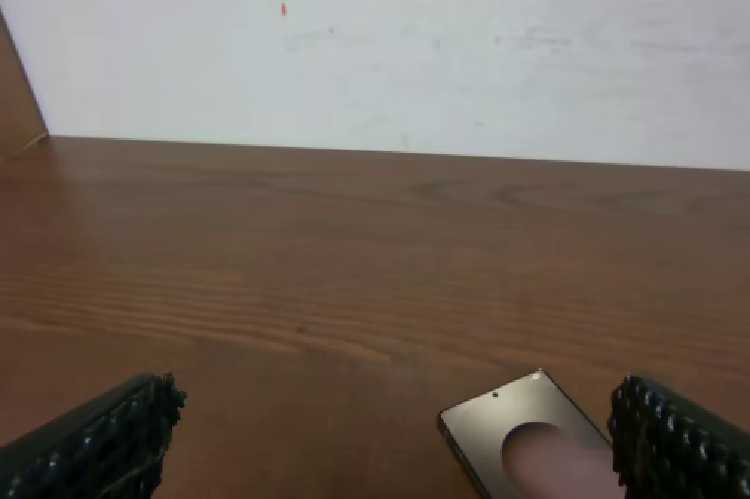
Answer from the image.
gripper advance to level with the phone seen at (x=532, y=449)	10.8 cm.
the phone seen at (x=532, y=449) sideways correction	Right by 7.3 cm.
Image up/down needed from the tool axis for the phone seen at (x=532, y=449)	Down.
